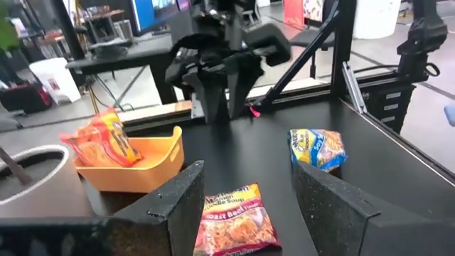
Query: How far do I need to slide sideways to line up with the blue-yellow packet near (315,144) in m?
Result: Right: 0.157 m.
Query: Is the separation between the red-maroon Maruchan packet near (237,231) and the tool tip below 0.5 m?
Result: Yes.
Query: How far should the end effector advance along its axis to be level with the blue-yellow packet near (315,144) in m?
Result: 0.318 m.
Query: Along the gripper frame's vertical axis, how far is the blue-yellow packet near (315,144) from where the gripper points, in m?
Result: Down: 0.125 m.
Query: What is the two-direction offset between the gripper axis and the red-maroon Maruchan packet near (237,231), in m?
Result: Right: 0.001 m and down: 0.191 m.
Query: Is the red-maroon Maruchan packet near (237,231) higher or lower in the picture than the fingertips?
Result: Lower.
